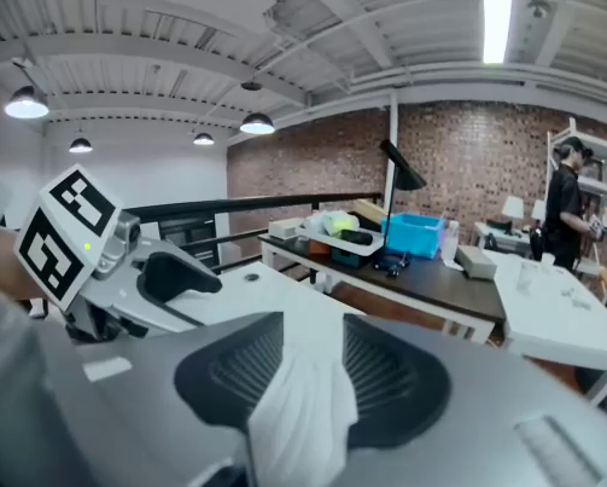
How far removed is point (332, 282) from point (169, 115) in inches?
228.56

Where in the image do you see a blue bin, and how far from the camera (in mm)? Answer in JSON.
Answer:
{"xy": [410, 235], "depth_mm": 807}

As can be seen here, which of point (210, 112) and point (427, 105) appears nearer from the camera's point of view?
point (427, 105)

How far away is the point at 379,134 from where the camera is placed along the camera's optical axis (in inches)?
94.26

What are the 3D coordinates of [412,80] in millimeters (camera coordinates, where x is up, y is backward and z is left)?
(2087, -1586, -1408)

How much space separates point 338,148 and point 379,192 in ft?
3.688

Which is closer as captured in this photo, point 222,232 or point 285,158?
point 285,158

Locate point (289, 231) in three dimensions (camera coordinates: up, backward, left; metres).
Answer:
(0.070, -1.048, 0.084)

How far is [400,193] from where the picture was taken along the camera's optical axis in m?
2.419

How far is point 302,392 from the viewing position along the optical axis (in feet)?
0.838

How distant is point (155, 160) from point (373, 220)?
19.926 ft

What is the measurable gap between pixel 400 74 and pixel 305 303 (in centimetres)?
291.3

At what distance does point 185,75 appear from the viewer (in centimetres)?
201.0

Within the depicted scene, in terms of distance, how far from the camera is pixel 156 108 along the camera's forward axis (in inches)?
101.25

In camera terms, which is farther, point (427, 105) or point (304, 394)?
point (427, 105)

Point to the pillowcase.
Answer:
(302, 421)

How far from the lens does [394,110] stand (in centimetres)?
202.6

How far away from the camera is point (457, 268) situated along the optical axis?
645mm

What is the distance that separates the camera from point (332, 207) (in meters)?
3.300
